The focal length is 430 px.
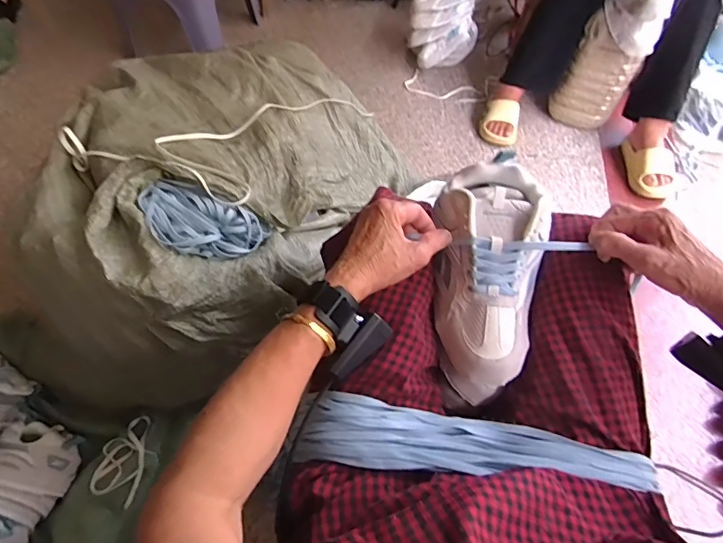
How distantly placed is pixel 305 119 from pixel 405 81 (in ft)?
2.23

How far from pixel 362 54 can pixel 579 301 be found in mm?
1326

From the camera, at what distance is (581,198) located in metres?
1.13

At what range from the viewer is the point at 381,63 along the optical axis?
1.46 metres

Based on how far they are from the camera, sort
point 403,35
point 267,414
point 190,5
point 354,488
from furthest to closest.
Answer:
point 403,35, point 190,5, point 354,488, point 267,414

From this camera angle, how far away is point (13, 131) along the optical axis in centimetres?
125.5

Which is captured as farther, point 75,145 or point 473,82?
point 473,82

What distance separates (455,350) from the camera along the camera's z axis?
446 mm

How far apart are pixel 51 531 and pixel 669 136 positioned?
169.5 cm

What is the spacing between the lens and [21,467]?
64.3 cm

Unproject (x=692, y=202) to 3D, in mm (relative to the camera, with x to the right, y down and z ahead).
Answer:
(869, -181, 1135)

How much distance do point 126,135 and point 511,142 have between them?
38.10 inches

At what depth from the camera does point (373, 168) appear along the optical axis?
0.93m

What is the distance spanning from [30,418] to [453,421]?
27.85 inches

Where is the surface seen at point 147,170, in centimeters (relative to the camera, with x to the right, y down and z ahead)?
(-29.1, -13.6, 58.5)

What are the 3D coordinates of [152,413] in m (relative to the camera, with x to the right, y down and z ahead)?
(-0.369, 0.251, 0.764)

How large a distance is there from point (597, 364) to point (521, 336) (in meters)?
0.07

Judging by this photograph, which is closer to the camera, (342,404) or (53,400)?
(342,404)

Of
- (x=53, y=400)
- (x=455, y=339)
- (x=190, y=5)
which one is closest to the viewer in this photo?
(x=455, y=339)

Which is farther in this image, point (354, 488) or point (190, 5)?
point (190, 5)

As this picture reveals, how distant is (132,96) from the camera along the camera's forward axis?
767 millimetres

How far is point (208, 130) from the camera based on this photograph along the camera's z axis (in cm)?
74.3

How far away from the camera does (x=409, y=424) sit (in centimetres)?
41.6
